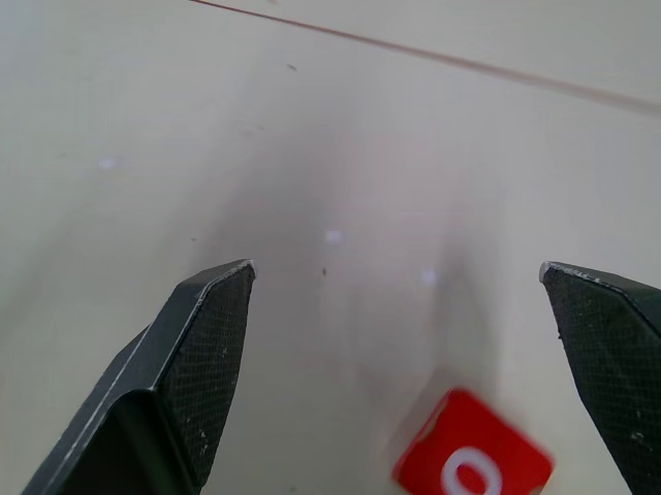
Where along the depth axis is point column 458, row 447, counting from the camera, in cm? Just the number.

10.0

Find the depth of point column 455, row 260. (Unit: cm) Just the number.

13.2

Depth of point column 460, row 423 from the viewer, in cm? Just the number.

10.4

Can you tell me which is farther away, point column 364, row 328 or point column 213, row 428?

point column 364, row 328

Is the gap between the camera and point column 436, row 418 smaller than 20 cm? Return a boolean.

True

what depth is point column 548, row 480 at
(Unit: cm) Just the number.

9.8

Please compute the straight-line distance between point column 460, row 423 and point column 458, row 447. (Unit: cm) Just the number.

0.6

